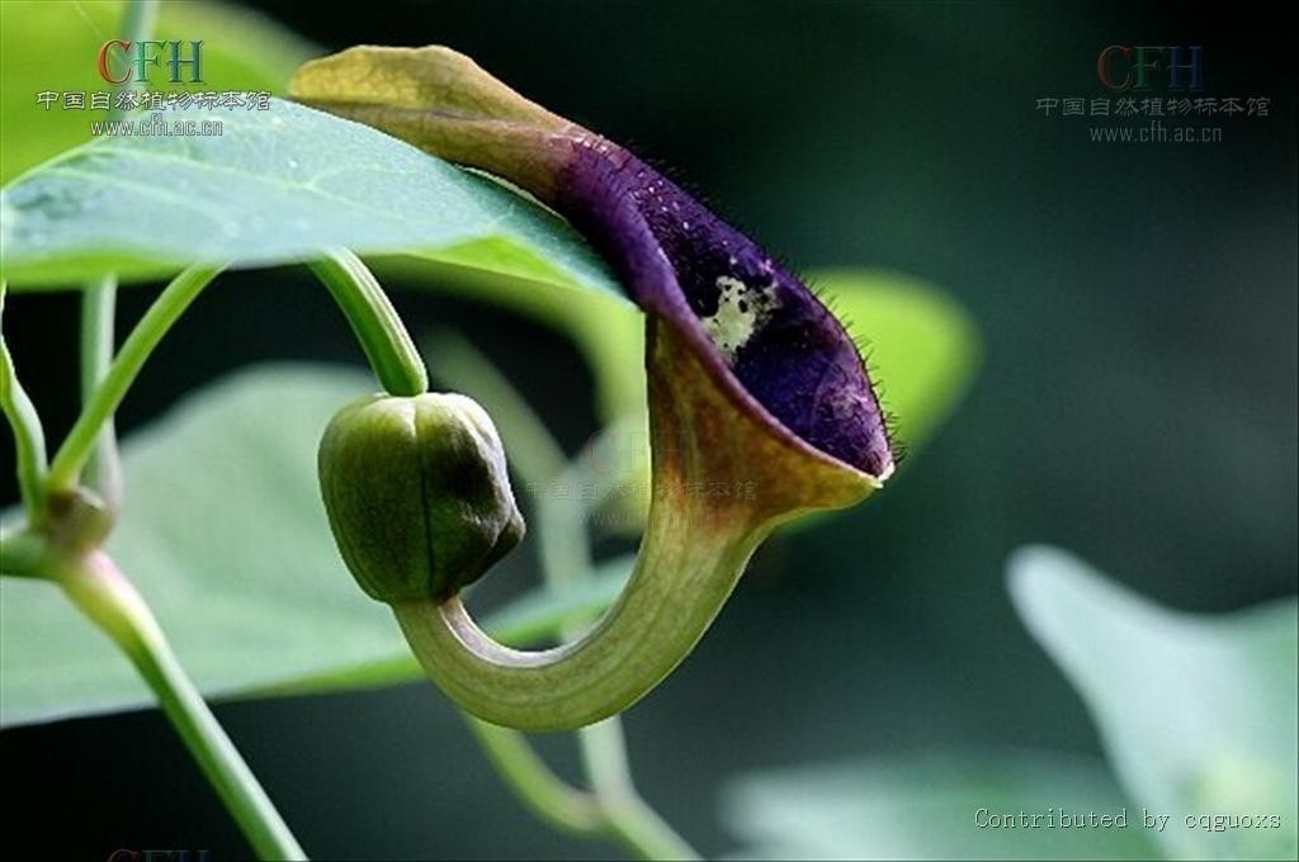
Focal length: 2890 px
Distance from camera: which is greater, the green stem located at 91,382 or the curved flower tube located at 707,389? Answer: The green stem
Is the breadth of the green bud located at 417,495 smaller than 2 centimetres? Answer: Yes
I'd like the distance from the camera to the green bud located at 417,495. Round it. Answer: 15 centimetres
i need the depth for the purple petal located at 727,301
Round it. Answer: 14 centimetres
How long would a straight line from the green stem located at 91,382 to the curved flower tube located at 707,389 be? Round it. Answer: 6 centimetres
